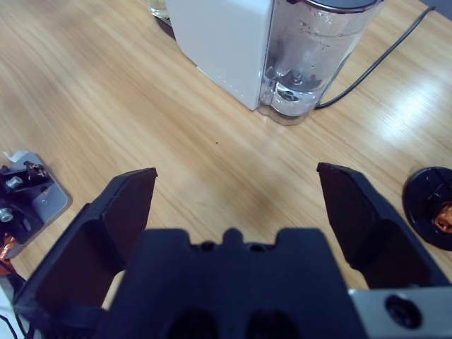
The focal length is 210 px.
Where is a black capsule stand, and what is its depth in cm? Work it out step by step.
Pixel: (429, 207)
Endpoints: (426, 167), (426, 241)
Span in pixels = 241 - 167 = 74 px
Actual span ≈ 9.9 cm
Depth = focal length · actual span / span in pixels = 210 · 9.9 / 74 = 28.1 cm
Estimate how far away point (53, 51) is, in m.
0.36
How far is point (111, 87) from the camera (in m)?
0.34
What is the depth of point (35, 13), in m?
0.40
